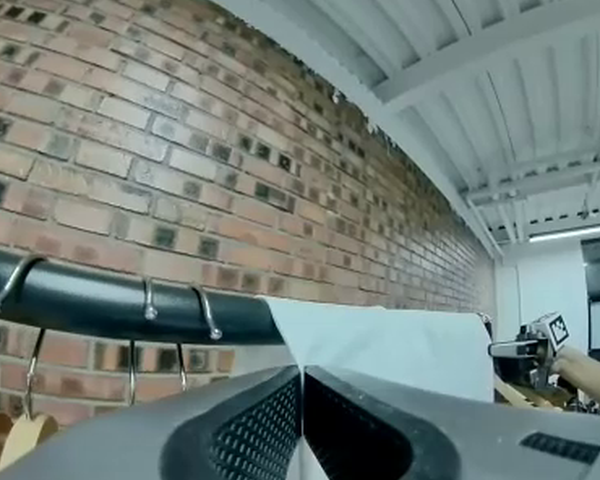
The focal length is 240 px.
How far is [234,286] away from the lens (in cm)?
55.3

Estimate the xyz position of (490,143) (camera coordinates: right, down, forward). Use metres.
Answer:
(1.602, -0.825, 1.706)

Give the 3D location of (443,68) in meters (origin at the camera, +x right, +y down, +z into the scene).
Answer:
(0.772, -0.929, 1.071)

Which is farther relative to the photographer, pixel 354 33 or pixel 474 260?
pixel 474 260

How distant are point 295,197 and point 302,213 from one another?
0.05 m

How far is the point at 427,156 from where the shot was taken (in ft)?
5.38

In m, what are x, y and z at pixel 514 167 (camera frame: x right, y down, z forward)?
(2.069, -0.713, 1.893)

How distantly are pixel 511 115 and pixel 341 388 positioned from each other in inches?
88.19

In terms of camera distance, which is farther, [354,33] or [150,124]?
[354,33]

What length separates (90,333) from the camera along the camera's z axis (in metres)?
0.07

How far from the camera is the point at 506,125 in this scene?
1.47m

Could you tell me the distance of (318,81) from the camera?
0.91 meters

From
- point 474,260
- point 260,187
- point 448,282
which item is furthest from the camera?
point 474,260

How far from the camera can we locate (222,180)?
1.888 ft

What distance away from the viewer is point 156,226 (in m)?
0.46

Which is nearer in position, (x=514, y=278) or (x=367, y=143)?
(x=367, y=143)

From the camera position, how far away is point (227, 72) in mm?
626

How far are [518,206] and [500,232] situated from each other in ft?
4.55

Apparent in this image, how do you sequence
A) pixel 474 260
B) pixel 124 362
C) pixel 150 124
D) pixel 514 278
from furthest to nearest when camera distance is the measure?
pixel 514 278 → pixel 474 260 → pixel 150 124 → pixel 124 362

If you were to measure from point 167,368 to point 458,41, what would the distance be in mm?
1854

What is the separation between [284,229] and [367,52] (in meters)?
1.26

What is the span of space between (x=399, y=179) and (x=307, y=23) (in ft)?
3.20

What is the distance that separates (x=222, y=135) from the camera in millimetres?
591
